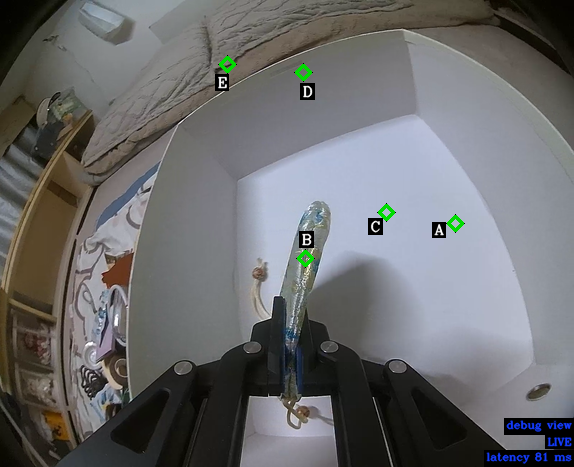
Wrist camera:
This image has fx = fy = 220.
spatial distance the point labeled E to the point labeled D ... 20 in
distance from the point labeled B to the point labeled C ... 5 in
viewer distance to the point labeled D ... 6 in
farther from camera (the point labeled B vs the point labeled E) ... The point labeled E
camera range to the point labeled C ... 7 in
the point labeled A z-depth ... 6 in
